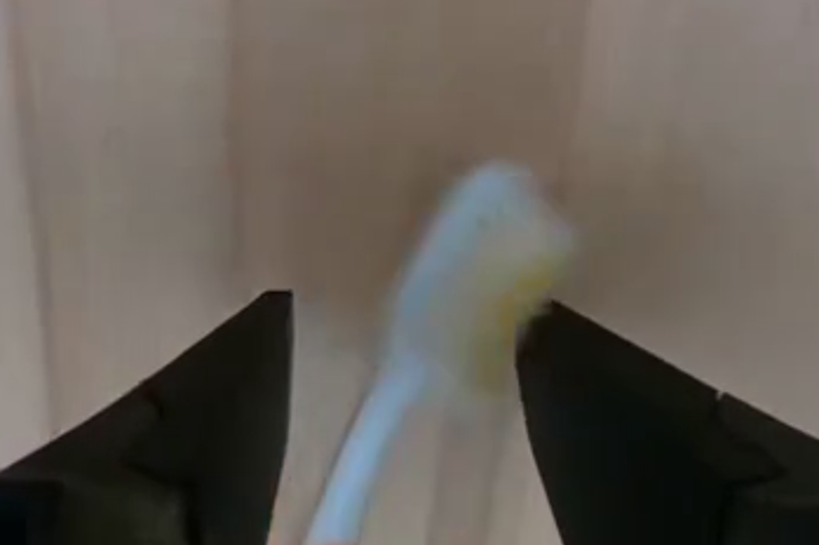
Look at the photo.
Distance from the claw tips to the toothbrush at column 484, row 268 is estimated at 14mm.
